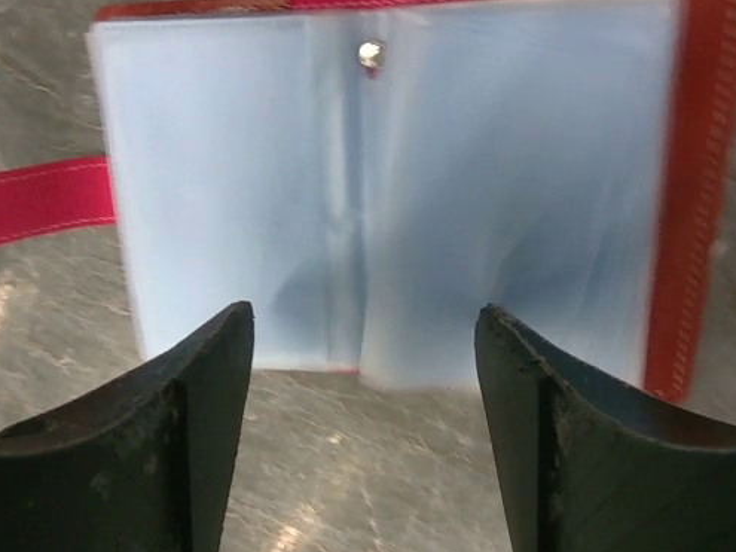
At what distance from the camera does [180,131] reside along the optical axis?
152 millimetres

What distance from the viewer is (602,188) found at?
137mm

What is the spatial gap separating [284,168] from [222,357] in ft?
0.18

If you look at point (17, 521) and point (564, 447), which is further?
point (564, 447)

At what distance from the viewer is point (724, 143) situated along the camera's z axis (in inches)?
5.12

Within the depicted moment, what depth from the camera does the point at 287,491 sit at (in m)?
0.20

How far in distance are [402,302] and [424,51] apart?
65mm

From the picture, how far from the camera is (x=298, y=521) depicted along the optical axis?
0.20 metres

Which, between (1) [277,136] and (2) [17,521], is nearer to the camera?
(2) [17,521]

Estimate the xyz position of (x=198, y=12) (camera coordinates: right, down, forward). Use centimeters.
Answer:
(-4.4, -6.8, 14.6)

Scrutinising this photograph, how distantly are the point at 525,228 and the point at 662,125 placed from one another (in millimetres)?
38

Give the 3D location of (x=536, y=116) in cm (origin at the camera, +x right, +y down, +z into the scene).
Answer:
(3.9, -3.7, 13.4)

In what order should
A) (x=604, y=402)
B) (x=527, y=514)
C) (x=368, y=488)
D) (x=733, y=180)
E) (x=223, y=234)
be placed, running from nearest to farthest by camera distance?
(x=604, y=402)
(x=527, y=514)
(x=733, y=180)
(x=223, y=234)
(x=368, y=488)

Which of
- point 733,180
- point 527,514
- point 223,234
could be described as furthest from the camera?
point 223,234

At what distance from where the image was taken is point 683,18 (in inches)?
4.85

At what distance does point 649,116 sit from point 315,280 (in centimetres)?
9.3

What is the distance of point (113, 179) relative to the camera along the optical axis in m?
0.16

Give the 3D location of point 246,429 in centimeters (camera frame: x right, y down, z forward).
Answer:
(-4.1, 5.1, 19.6)

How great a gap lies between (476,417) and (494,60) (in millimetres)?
99

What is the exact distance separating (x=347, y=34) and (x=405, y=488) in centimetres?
13.6

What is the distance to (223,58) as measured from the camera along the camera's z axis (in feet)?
0.47

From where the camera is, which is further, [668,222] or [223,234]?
[223,234]

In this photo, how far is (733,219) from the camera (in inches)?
5.34
